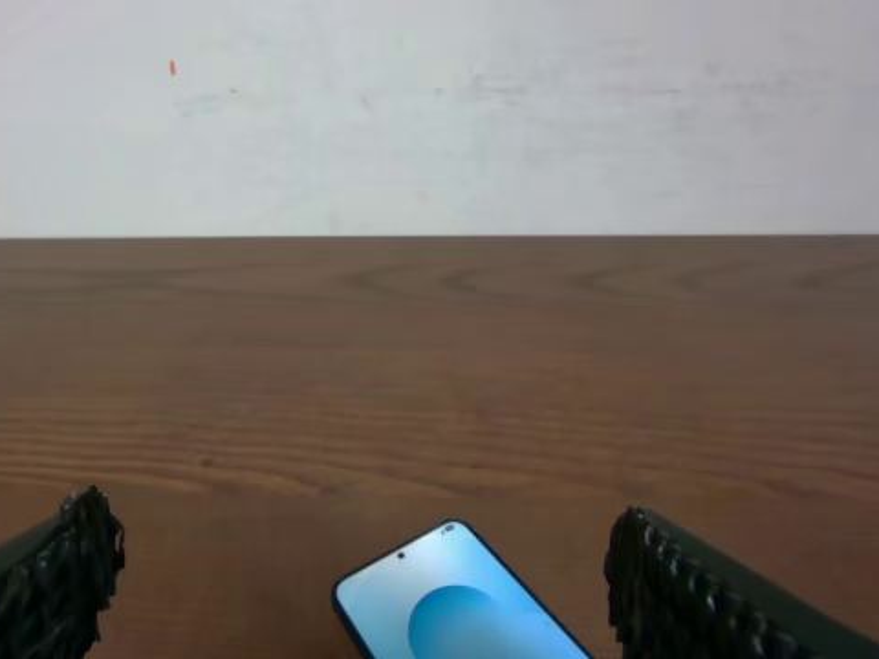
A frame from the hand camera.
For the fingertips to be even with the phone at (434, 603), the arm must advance 105 millimeters.
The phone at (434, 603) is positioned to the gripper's right.
